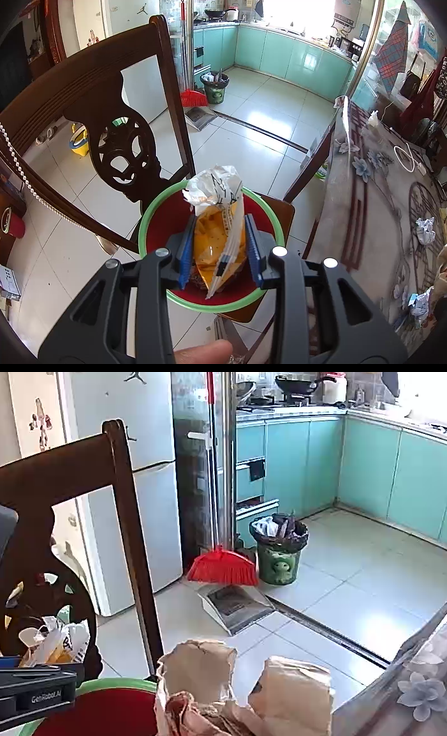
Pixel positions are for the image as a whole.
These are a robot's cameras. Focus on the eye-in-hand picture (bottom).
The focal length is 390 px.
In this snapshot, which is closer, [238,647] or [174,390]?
[238,647]

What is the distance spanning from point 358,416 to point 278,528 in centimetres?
130.8

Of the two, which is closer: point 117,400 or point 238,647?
point 117,400

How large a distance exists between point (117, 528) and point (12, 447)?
726 millimetres

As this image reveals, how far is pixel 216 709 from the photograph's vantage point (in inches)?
3.97

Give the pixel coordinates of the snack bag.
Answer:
(56, 636)

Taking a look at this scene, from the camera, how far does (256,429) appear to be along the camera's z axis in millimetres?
2052

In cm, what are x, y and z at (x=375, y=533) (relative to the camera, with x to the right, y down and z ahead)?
(102.2, -17.8, 255.0)

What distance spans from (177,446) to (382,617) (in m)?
1.241

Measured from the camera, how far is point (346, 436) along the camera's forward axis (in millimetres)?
2695

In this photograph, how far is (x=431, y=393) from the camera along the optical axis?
2.537m

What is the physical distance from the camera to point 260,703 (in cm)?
9.9

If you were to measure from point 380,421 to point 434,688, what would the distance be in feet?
8.296

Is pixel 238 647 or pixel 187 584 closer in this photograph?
pixel 238 647

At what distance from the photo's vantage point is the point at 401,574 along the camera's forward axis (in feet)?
6.842

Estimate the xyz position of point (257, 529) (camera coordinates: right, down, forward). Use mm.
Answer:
(161, -119, 1863)

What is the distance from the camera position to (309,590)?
6.250 ft

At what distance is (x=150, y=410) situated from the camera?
5.018 ft
